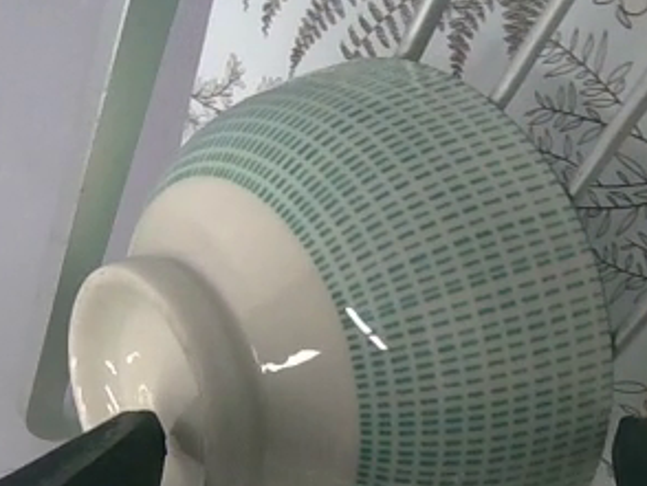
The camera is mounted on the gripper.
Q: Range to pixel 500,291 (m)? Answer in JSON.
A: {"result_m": 0.131}
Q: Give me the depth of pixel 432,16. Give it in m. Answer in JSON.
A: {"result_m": 0.217}
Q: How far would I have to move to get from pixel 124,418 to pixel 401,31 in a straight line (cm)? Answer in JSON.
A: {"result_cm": 13.4}
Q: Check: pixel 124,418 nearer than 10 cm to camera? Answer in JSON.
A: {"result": false}
